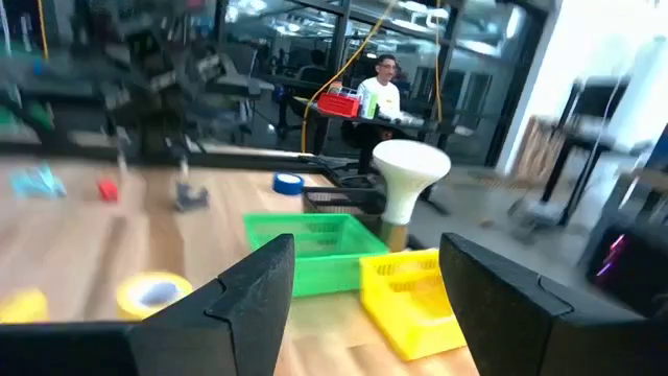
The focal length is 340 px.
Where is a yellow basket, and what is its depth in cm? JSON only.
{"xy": [402, 281], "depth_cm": 40.7}
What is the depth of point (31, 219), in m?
0.411
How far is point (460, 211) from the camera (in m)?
3.485
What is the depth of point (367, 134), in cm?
304.3
